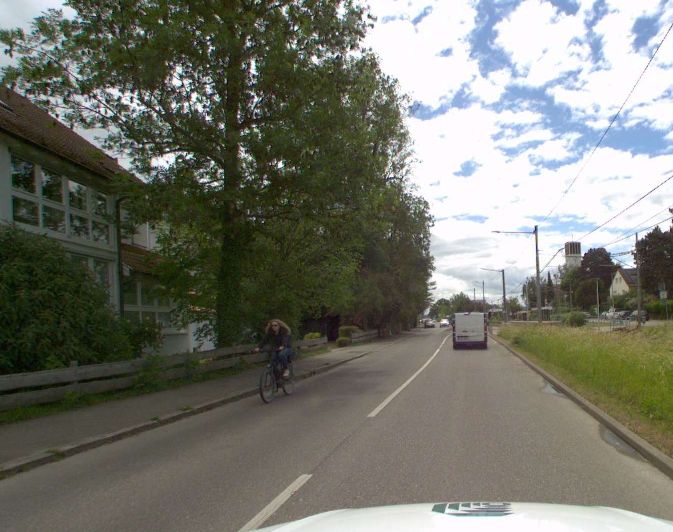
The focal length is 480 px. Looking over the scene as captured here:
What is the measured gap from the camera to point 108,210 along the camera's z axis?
18.7 metres

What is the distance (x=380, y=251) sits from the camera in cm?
4499

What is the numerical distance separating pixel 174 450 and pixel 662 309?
66169mm

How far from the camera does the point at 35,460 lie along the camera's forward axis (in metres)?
6.92

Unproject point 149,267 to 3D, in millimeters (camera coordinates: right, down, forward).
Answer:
(-6506, 181, 20658)

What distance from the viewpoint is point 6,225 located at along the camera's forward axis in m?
12.2

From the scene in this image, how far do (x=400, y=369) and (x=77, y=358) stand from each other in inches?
329

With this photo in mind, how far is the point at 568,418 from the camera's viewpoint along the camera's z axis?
6500mm

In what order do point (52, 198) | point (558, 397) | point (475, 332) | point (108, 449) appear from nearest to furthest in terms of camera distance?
point (108, 449)
point (558, 397)
point (52, 198)
point (475, 332)

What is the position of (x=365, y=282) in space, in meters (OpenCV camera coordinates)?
(2.60, 1.24, 38.40)

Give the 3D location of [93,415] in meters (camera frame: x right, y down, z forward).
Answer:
(-4.06, 2.65, 9.74)

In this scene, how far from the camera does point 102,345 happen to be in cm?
1272

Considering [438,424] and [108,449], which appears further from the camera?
[108,449]

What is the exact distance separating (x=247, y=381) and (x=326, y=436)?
8.01 meters

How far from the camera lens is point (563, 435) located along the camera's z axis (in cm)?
558

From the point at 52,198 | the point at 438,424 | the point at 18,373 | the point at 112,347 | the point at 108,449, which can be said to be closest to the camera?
the point at 438,424

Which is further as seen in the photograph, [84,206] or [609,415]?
[84,206]

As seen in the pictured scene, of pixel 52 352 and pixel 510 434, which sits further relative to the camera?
pixel 52 352

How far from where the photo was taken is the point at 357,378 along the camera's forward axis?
1388 cm

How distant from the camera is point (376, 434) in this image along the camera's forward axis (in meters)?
6.45

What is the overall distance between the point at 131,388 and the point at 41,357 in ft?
6.54

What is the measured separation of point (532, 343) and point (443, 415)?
12415 millimetres

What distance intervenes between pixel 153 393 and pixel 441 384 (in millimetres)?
6640
